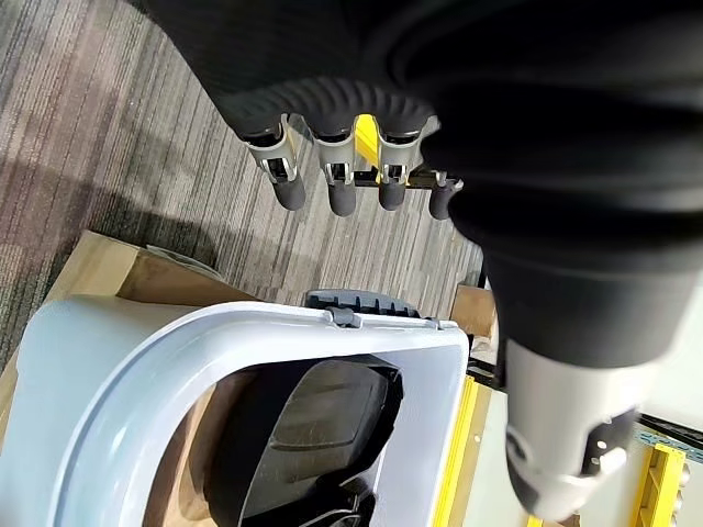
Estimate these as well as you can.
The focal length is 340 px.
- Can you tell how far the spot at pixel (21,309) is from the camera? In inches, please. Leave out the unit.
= 14.6
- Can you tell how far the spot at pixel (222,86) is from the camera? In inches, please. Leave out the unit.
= 3.2
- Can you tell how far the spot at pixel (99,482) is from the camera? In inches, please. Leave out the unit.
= 3.9
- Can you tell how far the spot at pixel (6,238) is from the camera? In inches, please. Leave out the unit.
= 13.7
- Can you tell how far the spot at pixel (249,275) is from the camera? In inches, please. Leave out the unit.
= 24.0
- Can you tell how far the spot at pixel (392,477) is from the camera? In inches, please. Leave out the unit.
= 16.3
